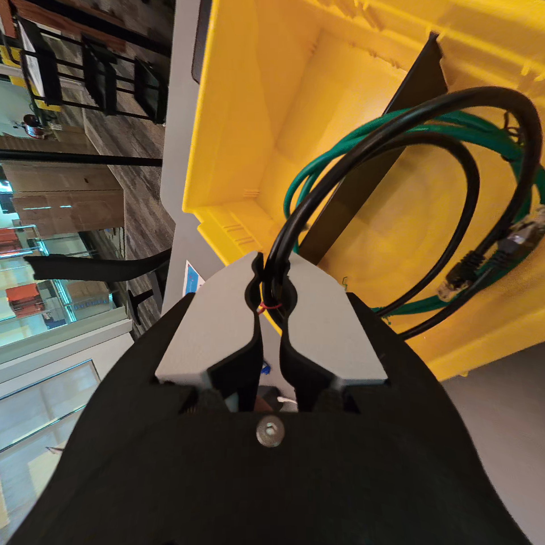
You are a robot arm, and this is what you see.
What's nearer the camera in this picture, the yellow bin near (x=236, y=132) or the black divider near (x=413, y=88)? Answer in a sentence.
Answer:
The black divider is the nearer one.
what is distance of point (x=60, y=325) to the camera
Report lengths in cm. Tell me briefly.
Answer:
Depth: 404.8 centimetres.
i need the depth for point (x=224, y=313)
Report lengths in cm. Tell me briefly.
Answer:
About 8.3 centimetres.
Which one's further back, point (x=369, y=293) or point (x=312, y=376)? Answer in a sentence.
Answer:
My answer is point (x=369, y=293).
